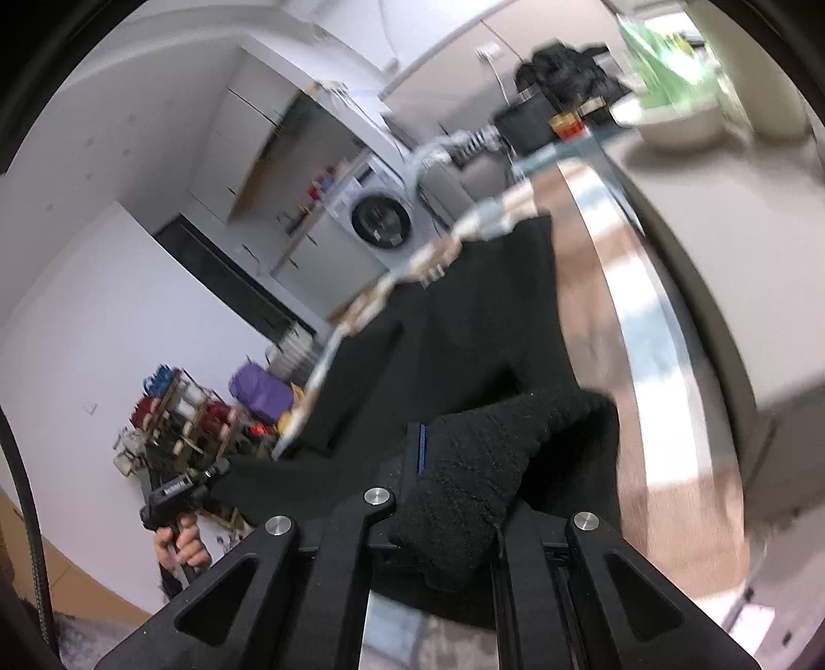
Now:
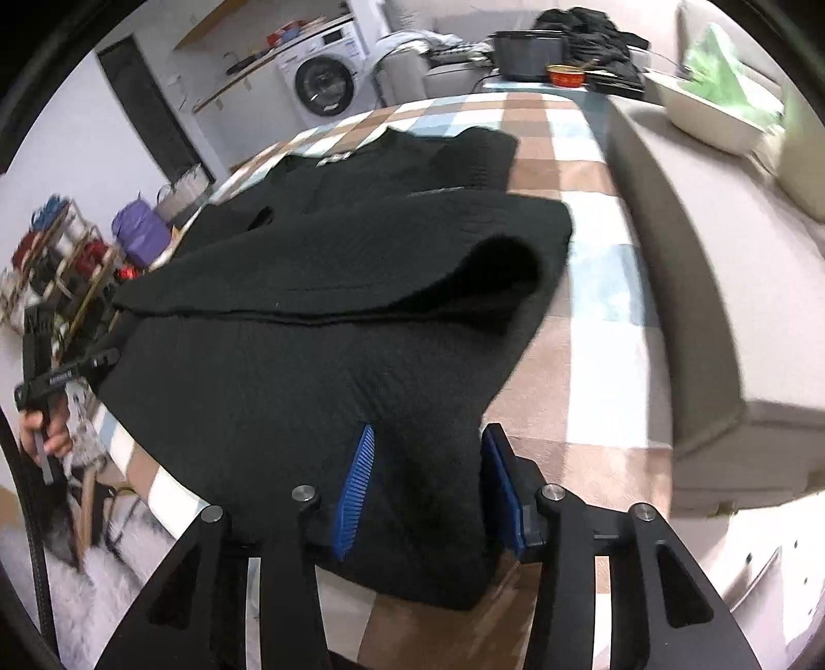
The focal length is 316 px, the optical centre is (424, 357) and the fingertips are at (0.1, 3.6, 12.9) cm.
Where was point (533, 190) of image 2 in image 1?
[580, 276]
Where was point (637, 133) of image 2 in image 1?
[633, 184]
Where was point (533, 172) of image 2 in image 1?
[575, 254]
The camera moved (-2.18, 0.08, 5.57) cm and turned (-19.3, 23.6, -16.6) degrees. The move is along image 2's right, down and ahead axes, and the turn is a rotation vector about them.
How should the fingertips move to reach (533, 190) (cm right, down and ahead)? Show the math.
Same point in image 1: (580, 276)
Lens distortion: too large to triangulate
Depth ≈ 21.1 cm
Right of the camera ≈ 8.5 cm
Down from the camera ≈ -13.0 cm
From the fingertips = (right, down, depth) - fingertips = (8.5, -13.0, 21.1) - (0.1, 3.6, 12.9) = (8.4, -16.6, 8.2) cm
Between the fingers? no
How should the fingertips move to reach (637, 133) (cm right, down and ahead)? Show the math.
Same point in image 1: (633, 184)
Lens distortion: too large to triangulate
Depth ≈ 15.5 cm
Right of the camera ≈ 16.5 cm
Down from the camera ≈ -17.4 cm
From the fingertips = (right, down, depth) - fingertips = (16.5, -17.4, 15.5) - (0.1, 3.6, 12.9) = (16.4, -21.0, 2.6) cm
Between the fingers? no
